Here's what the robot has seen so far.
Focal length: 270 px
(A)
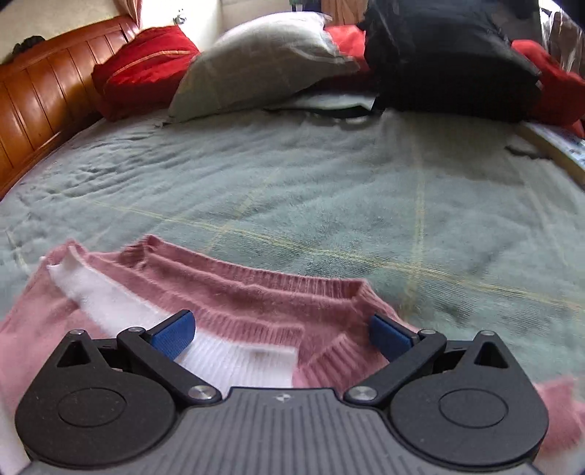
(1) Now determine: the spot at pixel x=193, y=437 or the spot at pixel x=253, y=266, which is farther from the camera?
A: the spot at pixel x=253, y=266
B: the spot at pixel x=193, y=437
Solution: A
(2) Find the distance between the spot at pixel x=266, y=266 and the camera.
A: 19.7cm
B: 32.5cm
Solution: A
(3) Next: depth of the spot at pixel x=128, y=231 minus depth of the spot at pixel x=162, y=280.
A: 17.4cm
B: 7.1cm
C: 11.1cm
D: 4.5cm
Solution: B
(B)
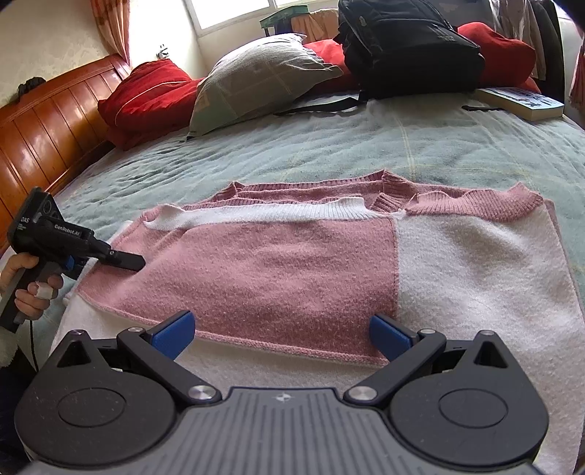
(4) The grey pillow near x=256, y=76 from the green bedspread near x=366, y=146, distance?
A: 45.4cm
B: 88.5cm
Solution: A
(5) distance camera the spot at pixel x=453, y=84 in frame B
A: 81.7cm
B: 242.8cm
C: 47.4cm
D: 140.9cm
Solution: C
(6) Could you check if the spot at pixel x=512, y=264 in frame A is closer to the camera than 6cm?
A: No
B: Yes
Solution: A
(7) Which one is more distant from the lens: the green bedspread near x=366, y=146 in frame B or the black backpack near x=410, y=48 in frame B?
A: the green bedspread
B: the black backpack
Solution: B
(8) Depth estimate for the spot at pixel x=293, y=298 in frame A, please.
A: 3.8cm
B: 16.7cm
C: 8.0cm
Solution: B
